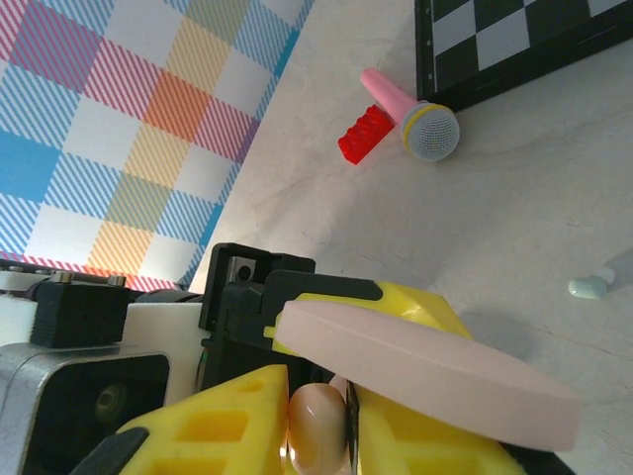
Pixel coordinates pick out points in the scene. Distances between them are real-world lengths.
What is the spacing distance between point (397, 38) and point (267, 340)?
458 millimetres

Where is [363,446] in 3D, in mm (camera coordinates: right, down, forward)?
(9, 35, 66)

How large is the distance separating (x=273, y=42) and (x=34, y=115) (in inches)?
15.51

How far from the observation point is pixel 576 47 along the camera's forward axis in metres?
0.291

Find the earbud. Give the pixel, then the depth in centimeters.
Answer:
(316, 426), 8.5 centimeters

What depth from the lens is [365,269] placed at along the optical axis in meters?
0.417

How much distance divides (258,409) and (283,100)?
0.615m

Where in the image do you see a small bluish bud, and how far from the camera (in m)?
(589, 286), 0.256 m

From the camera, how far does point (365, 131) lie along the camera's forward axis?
441mm

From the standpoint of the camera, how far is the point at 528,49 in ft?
0.983

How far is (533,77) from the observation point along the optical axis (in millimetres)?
326

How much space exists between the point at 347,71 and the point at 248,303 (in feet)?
1.542

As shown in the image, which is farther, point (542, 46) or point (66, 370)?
point (542, 46)

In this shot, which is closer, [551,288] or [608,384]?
[608,384]

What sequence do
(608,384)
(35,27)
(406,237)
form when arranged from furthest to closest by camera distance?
(35,27), (406,237), (608,384)

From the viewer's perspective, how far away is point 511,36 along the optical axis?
0.312 metres

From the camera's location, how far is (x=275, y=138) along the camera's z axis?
618 millimetres

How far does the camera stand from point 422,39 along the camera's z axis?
382 mm

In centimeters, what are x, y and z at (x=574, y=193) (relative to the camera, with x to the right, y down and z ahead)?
(19.6, -3.4, 28.8)
